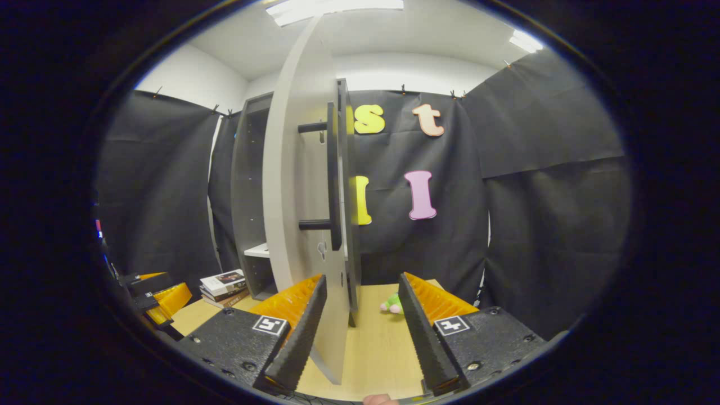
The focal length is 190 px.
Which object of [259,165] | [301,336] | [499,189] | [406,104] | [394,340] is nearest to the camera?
[301,336]

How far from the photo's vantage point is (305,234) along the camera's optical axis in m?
0.153

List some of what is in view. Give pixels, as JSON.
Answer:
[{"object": "long door handle", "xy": [334, 180]}]

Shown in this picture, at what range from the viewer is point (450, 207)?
0.907m

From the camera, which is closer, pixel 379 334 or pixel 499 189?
pixel 379 334

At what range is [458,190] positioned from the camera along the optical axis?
897 mm

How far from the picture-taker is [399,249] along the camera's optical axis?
94.9cm

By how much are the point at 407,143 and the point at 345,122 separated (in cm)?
61.9

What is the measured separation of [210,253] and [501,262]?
5.896 feet

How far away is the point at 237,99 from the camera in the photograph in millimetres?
1009

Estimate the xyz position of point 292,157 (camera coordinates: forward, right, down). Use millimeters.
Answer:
(126, -52, -43)

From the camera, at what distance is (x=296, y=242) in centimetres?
12.8

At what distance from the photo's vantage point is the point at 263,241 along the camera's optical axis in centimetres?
59.2

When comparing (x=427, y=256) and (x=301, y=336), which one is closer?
(x=301, y=336)

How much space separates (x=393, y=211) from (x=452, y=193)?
0.355m

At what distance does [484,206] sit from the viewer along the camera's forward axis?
0.860m

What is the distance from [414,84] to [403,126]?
17.87 inches

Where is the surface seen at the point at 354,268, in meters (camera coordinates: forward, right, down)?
(0.463, -0.019, 0.188)
